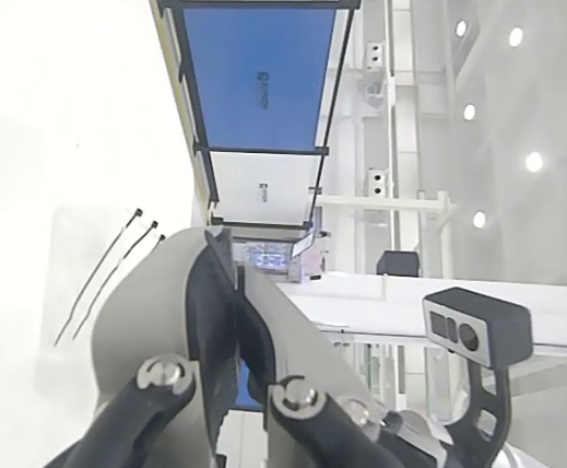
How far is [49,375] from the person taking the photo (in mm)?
301

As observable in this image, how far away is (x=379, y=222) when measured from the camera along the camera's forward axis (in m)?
4.690

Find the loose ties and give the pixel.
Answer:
[96,277]

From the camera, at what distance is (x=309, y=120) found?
2365 millimetres

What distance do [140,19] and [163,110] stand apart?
126 mm

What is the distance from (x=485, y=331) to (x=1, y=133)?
0.283 metres

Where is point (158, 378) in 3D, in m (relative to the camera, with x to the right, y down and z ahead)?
(-0.023, 0.026, 0.084)

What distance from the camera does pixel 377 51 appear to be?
488.1 centimetres

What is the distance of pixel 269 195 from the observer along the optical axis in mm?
3042

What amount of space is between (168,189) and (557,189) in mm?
3674

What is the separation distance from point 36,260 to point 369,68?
495.0 centimetres

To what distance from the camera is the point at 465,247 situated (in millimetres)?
4513

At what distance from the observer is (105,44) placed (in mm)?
347

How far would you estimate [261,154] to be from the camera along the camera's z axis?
262.8cm

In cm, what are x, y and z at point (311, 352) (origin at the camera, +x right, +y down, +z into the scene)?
(0.5, 2.4, 10.1)
